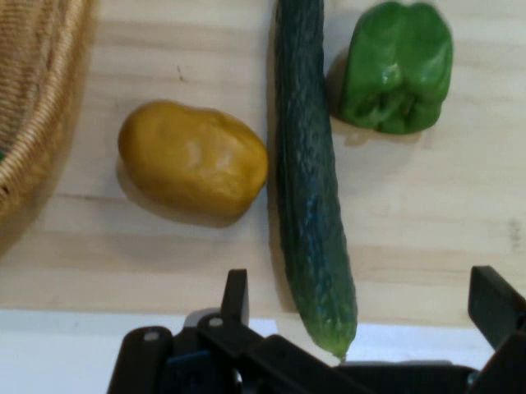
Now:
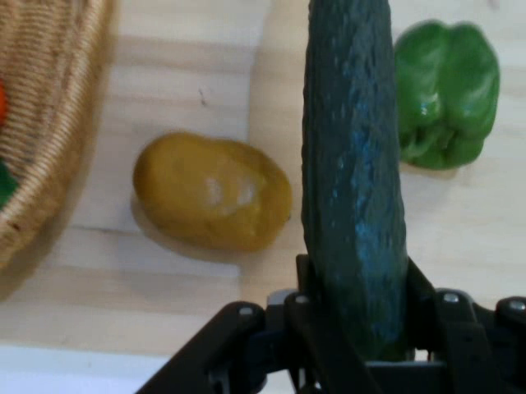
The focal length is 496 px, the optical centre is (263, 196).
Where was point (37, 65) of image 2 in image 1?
[21, 46]
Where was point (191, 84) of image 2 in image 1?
[170, 61]
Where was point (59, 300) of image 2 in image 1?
[49, 264]
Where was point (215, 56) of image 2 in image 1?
[192, 35]
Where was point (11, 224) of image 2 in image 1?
[2, 186]
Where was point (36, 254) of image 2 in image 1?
[25, 221]
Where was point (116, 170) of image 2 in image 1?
[99, 143]
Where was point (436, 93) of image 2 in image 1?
[395, 63]
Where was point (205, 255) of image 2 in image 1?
[187, 220]
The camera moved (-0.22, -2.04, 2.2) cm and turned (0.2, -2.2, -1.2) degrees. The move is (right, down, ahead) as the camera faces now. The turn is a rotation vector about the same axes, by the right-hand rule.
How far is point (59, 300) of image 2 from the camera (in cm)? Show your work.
Same point in image 1: (49, 264)
Lens distortion: small
Corrected for the turn = (49, 264) rotated by (-0.2, 2.2, 1.2) degrees = (70, 260)
Shift in y = 260 − 300 = -40 px
Pixels from centre = 260 − 196 = 64 px
Depth = (focal length × move down − pixels from centre × move ahead) / shift = (496 × (-2.04) − 64 × 2.2) / (-40) = (-1011.84 − 140.8) / (-40) = -1152.64 / (-40) = 28.8 cm
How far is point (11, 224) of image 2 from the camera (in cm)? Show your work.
Same point in image 1: (2, 186)
Lens distortion: small
Corrected for the turn = (2, 186) rotated by (-0.2, 2.2, 1.2) degrees = (26, 183)
Shift in y = 183 − 224 = -41 px
Pixels from centre = 183 − 196 = -13 px
Depth = (focal length × move down − pixels from centre × move ahead) / shift = (496 × (-2.04) − (-13) × 2.2) / (-41) = (-1011.84 − (-28.6)) / (-41) = -983.24 / (-41) = 24.0 cm
